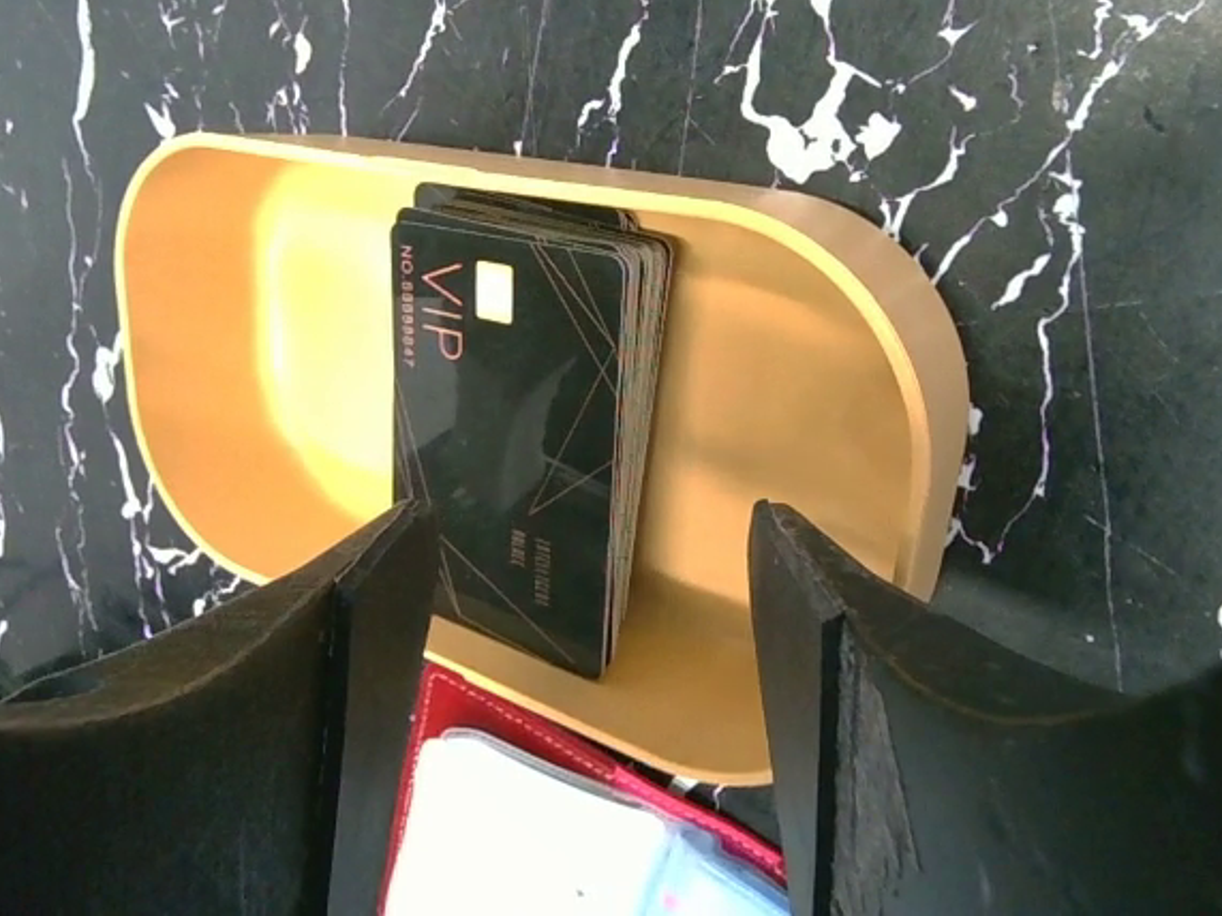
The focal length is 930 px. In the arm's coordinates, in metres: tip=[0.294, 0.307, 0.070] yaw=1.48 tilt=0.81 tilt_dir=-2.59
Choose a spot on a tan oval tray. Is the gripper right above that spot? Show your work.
Tan oval tray: pixel (812, 379)
Spot straight below the gripper: (727, 443)
Error right in the picture ≈ 0.018 m
Error up in the picture ≈ 0.016 m
Picture right, in the arm's axes = (cos(yaw), sin(yaw)) = (cos(1.48), sin(1.48)) = (0.091, 0.996)
Picture up, in the arm's axes = (-sin(yaw), cos(yaw)) = (-0.996, 0.091)
Move = error right × picture right + error up × picture up = 0.018 × (0.091, 0.996) + 0.016 × (-0.996, 0.091) = (-0.014, 0.019) m
Goal = tip + move = (0.294, 0.307) + (-0.014, 0.019) = (0.280, 0.326) m
Length of the move = √((-0.014)² + 0.019²) = 0.024 m
Lined up (within 0.02 m)? 0.024 ≥ 0.02, so no
